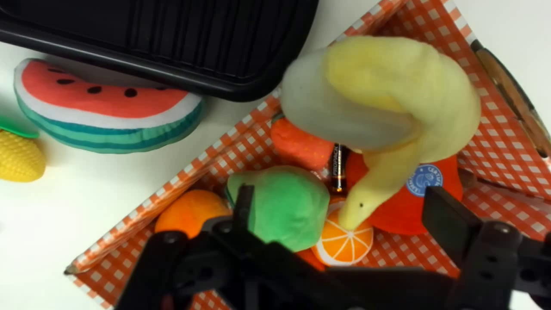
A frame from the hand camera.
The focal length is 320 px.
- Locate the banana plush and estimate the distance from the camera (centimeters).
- [426, 94], 12.6cm
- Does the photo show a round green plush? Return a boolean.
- True
